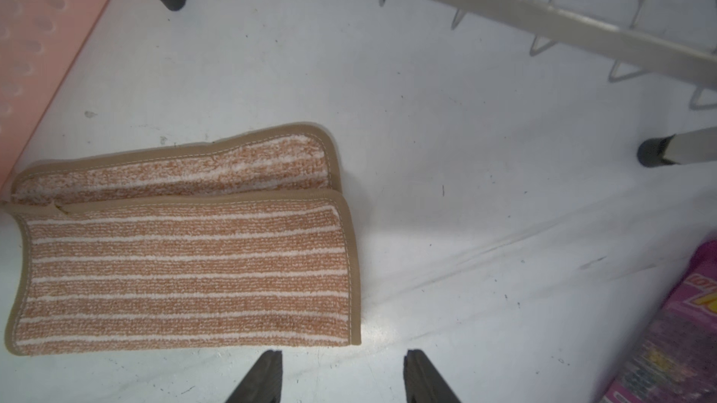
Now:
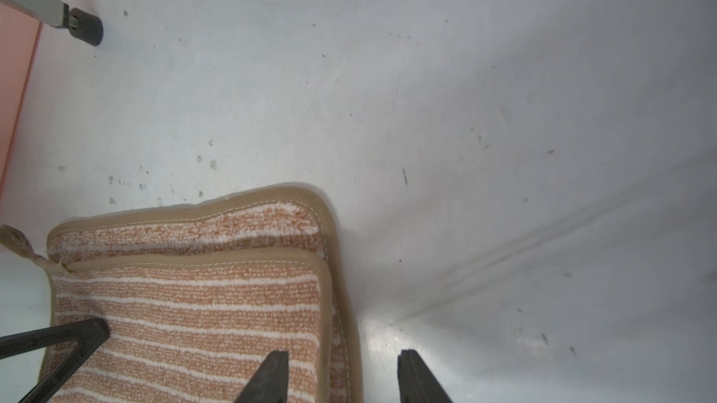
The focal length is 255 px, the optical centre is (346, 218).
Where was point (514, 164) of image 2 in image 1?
[506, 198]
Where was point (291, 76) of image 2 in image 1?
[375, 105]
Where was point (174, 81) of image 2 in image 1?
[264, 75]
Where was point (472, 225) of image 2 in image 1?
[478, 230]
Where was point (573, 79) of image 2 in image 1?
[541, 159]
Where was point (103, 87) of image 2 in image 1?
[174, 53]
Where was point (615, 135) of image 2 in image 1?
[555, 193]
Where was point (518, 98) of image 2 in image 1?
[514, 161]
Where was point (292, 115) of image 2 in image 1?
[370, 133]
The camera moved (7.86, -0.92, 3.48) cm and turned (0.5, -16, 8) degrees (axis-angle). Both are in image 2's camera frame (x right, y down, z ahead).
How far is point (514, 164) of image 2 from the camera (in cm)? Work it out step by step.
In image 1: (506, 198)
Lens distortion: small
Without the rotation = (506, 198) rotated by (-0.5, 16, -8) degrees = (624, 161)
Parallax in x = 624 - 514 = 110 px
Pixels from centre = 624 - 346 = 278 px
Depth = (focal length * move right - pixels from centre * move ahead) / parallax = (255 * 7.86 - 278 * 3.48) / 110 = (2004.3 - 967.44) / 110 = 1036.86 / 110 = 9.4 cm
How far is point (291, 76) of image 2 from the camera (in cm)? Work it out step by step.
In image 1: (375, 105)
Lens distortion: small, but non-square pixels can throw off triangulation
Estimated depth: about 11.8 cm
